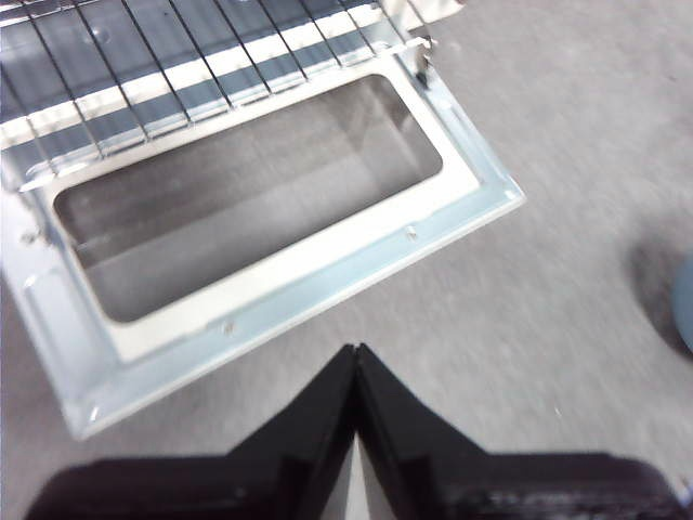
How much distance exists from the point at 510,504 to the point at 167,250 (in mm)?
297

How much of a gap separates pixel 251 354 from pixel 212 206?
0.337 feet

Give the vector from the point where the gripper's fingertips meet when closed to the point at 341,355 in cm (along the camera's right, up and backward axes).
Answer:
(-0.4, 0.6, 0.2)

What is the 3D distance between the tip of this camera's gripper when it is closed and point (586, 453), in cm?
7.1

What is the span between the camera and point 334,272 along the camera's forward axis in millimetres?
285

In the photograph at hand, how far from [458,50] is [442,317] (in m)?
0.230

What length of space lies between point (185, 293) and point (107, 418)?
0.295 ft

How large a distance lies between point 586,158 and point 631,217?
5.9cm

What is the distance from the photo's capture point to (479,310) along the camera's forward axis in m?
0.342

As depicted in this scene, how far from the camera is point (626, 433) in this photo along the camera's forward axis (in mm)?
333

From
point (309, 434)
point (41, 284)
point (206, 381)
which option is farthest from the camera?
point (206, 381)

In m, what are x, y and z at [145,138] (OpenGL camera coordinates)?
(-0.122, 0.072, -0.288)

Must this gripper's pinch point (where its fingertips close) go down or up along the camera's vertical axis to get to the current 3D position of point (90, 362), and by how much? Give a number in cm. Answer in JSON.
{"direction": "down", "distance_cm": 2.1}

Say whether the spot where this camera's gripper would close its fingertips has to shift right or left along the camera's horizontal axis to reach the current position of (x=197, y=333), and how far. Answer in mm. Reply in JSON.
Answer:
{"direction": "left", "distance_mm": 84}

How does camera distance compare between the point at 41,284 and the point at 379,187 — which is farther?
the point at 379,187

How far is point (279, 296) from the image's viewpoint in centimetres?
27.4

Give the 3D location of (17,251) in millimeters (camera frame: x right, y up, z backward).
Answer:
(-175, 5, -257)

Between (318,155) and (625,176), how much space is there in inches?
9.90

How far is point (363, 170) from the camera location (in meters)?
0.360

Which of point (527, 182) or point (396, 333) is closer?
point (396, 333)

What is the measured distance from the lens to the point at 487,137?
390 millimetres

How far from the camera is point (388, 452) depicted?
0.080 metres

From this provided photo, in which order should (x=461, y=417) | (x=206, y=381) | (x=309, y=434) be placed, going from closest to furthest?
1. (x=309, y=434)
2. (x=206, y=381)
3. (x=461, y=417)

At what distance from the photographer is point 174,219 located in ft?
1.055

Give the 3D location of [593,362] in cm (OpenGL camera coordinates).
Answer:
(16.7, -7.1, -34.5)

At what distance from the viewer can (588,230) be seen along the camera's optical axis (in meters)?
0.381

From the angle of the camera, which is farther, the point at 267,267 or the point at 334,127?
the point at 334,127
